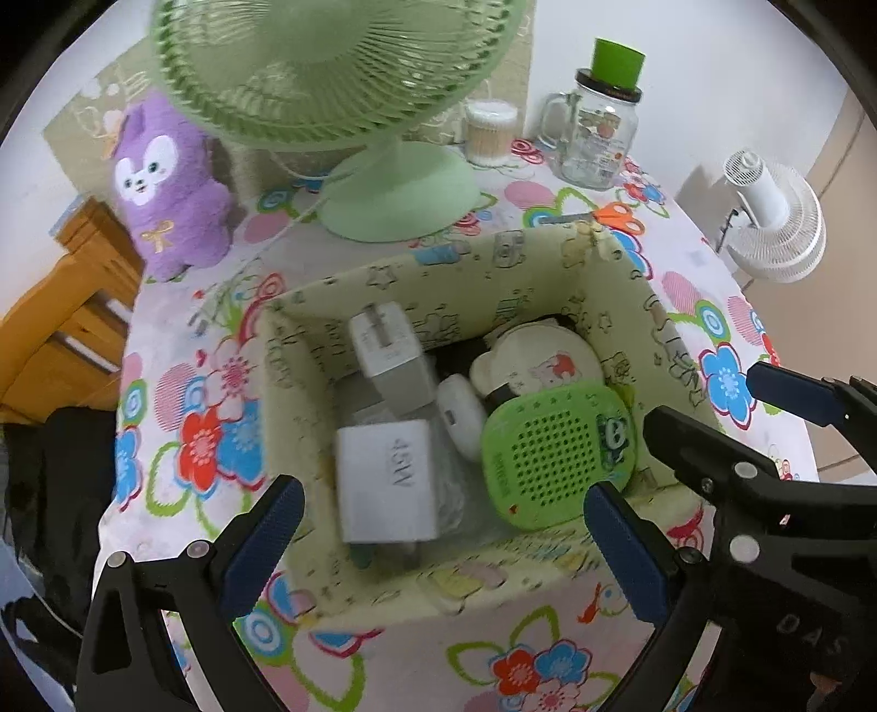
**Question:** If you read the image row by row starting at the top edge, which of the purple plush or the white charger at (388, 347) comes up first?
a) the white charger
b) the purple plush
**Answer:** b

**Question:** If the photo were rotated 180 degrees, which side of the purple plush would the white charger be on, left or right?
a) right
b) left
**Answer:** b

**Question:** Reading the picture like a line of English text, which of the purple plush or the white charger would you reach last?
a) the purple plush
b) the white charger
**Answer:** b

